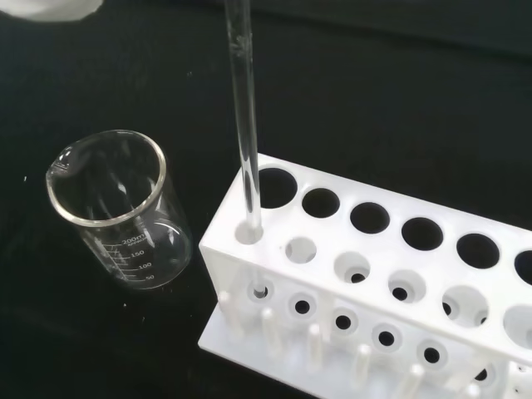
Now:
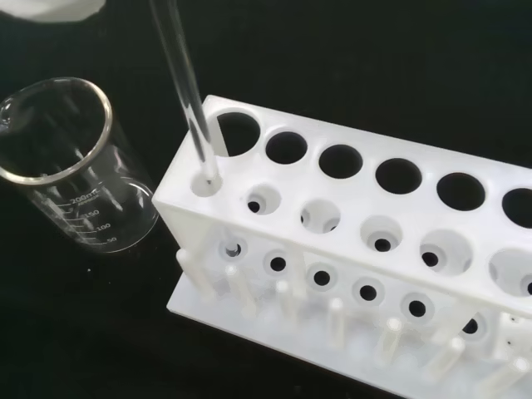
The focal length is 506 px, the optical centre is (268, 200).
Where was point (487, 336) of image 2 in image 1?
[496, 383]
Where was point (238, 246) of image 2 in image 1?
[265, 288]
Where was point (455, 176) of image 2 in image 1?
[472, 236]
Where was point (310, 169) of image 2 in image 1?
[342, 223]
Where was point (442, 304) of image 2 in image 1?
[456, 352]
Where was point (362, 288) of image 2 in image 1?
[380, 334]
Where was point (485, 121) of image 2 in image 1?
[494, 183]
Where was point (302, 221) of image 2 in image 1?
[335, 271]
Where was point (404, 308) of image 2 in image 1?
[420, 355]
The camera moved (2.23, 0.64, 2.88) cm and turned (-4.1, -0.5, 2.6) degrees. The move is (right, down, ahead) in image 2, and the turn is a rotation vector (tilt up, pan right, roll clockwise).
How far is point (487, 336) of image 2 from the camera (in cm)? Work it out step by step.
In image 1: (496, 383)
Lens distortion: small
With the camera's turn undone = (496, 383) rotated by (4.1, 0.5, -2.6) degrees = (503, 333)
Shift in x = 503 - 487 = 16 px
Pixels from centre = 503 - 268 = 235 px
Depth = (focal length · move right - pixels from centre · move ahead) / shift = (506 · 2.23 - 235 · 2.88) / 16 = (1128.38 - 676.8) / 16 = 451.58 / 16 = 28.2 cm
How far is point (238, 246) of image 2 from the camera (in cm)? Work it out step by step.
In image 1: (265, 288)
Lens distortion: small
With the camera's turn undone = (265, 288) rotated by (4.1, 0.5, -2.6) degrees = (273, 251)
Shift in x = 273 - 238 = 35 px
Pixels from centre = 273 - 268 = 5 px
Depth = (focal length · move right - pixels from centre · move ahead) / shift = (506 · 2.23 - 5 · 2.88) / 35 = (1128.38 - 14.4) / 35 = 1113.98 / 35 = 31.8 cm
